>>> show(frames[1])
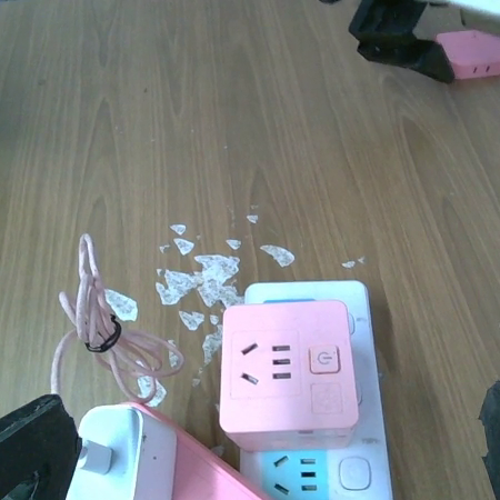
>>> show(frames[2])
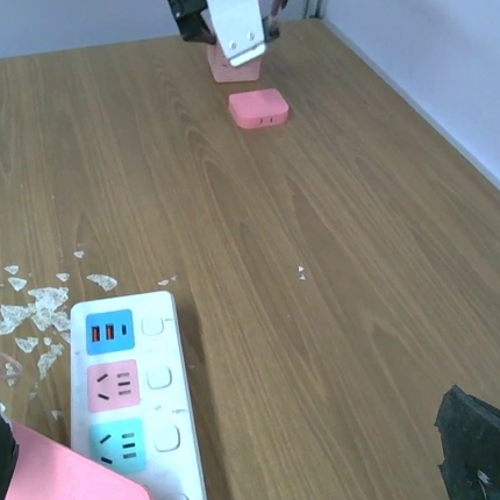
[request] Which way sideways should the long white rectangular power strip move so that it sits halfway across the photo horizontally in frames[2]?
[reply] Right.
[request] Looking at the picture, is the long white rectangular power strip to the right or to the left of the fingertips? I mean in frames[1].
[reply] Right.
